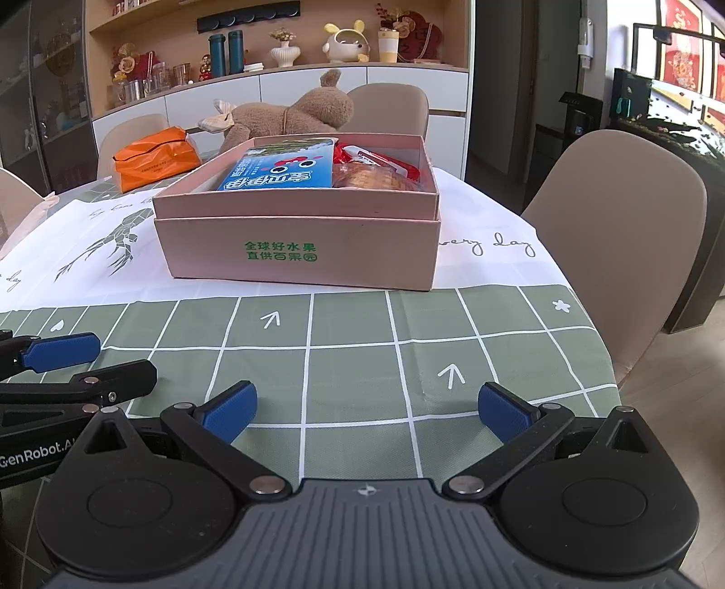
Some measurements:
closer to camera (the surface at (138, 370) vs the surface at (255, 70)) = surface at (138, 370)
the surface at (289, 108) depth from viewpoint (centimeters) = 47.7
farther object (the surface at (238, 320) | the surface at (559, 252)) = surface at (559, 252)
the surface at (492, 230) vs the surface at (623, 294) closest = surface at (492, 230)
